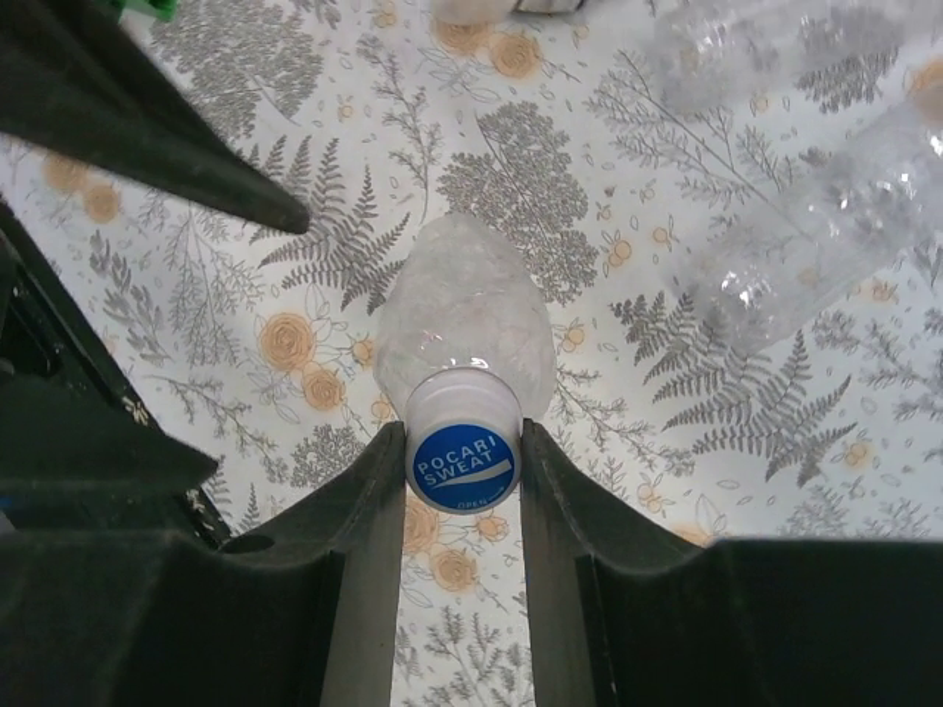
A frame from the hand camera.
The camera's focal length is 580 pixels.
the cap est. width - 26 mm
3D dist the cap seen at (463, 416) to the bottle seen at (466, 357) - 31 mm
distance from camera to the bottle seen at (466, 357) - 162 mm
